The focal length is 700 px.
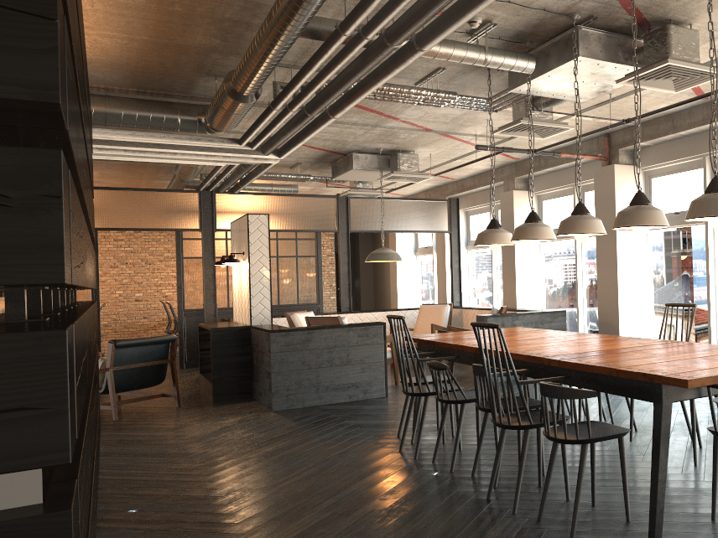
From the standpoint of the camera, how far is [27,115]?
1921mm

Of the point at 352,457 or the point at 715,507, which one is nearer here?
the point at 715,507

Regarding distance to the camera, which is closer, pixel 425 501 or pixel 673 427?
pixel 425 501

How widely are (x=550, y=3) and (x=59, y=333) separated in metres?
3.80

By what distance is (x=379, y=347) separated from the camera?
8.05 metres

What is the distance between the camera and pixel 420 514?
12.8 feet

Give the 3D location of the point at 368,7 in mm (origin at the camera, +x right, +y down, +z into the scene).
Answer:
(54, -1373, 3873)

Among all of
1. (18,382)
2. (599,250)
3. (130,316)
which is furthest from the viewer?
(130,316)

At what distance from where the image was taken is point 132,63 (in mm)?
6536

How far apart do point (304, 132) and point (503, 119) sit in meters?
2.22

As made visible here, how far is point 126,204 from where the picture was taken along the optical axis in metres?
11.5

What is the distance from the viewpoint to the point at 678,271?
7914mm

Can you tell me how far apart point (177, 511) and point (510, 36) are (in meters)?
3.82

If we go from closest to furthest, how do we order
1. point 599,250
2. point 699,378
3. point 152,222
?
point 699,378
point 599,250
point 152,222

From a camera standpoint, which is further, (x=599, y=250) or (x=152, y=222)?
(x=152, y=222)

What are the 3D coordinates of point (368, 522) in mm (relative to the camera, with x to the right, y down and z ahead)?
(61, 1348, 3898)

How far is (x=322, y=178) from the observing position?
11539 mm

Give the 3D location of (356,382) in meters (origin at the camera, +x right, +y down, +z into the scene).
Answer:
(0.00, 1.23, 7.98)

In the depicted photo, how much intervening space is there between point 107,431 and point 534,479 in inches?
178

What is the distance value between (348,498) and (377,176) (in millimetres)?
7137

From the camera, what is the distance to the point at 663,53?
4.62 m

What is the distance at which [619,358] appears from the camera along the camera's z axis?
377cm

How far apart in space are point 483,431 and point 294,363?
356cm
